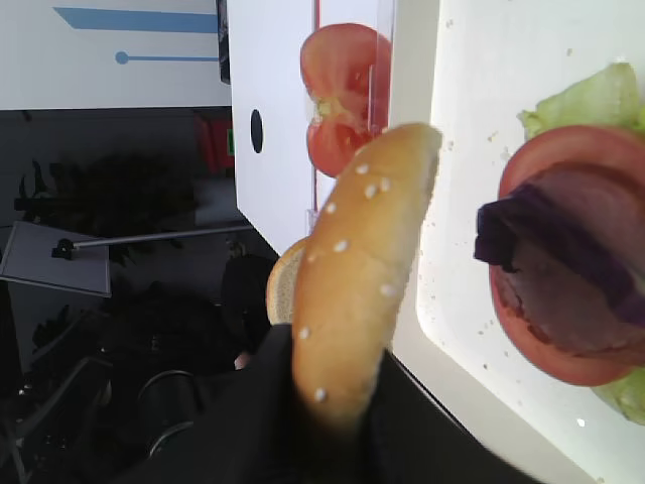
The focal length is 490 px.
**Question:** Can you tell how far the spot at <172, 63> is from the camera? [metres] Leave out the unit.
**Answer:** 1.430

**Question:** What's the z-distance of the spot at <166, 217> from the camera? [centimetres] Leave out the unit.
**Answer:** 348.0

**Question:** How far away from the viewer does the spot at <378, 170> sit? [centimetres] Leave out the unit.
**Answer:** 8.2

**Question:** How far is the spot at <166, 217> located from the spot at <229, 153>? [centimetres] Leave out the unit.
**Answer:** 187.7

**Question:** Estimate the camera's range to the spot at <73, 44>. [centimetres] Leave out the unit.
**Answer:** 131.7

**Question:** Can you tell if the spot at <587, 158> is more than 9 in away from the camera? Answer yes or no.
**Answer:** no

